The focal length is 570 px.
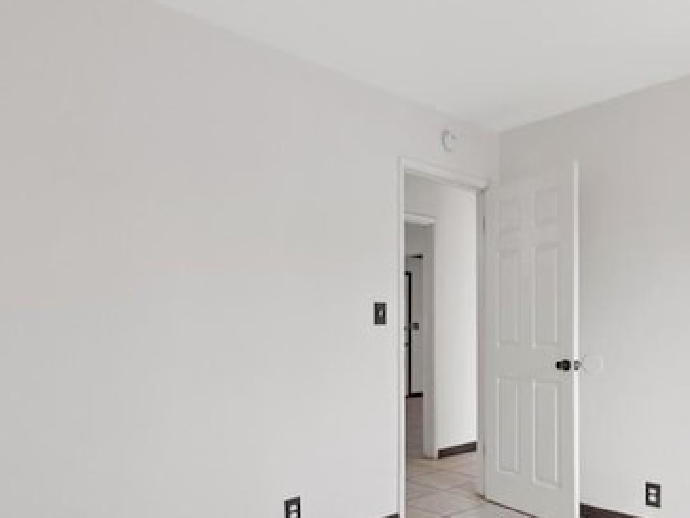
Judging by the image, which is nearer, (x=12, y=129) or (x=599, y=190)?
(x=12, y=129)

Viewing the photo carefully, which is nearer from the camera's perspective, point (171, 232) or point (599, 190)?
point (171, 232)

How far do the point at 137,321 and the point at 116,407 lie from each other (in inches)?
13.5

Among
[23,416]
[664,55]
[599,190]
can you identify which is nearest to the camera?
[23,416]

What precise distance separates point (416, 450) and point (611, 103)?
345cm

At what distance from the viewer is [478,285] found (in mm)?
3868

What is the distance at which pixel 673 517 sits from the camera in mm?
2707

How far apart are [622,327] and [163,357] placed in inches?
94.4

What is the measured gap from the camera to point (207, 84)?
8.91ft

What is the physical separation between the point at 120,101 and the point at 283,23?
77 cm

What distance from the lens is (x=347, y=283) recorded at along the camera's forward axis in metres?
3.09

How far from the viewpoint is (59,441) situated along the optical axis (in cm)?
224

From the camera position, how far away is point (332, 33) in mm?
2734

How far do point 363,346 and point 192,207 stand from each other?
1.13m

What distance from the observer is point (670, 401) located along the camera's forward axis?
2.78m

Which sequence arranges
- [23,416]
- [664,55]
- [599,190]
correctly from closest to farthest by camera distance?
[23,416]
[664,55]
[599,190]

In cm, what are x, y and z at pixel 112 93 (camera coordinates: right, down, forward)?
(-89, -64, 248)

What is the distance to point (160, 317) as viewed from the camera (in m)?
2.50

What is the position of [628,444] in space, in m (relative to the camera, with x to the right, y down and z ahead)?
(1.61, 1.06, 2.95)

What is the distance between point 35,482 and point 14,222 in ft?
3.05

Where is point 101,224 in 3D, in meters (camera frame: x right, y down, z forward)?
(-0.92, -0.12, 2.41)

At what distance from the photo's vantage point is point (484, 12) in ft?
8.01

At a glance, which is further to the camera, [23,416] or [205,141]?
[205,141]
